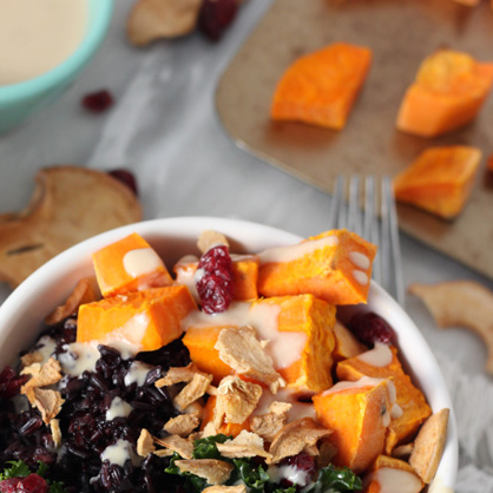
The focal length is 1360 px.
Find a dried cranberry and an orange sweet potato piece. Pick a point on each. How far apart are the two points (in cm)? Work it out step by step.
Dried cranberry: pixel (215, 280), depth: about 41.1 cm
Orange sweet potato piece: pixel (320, 268), depth: about 40.9 cm
Offset across the image: about 3.2 cm
Depth offset = 41.1 - 40.9 = 0.2 cm
Straight-line distance = sqrt(offset across the image^2 + depth offset^2) = sqrt(3.2^2 + 0.2^2) = 3.2 cm
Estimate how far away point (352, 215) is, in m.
0.511
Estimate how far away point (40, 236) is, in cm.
50.8
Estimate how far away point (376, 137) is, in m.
0.549
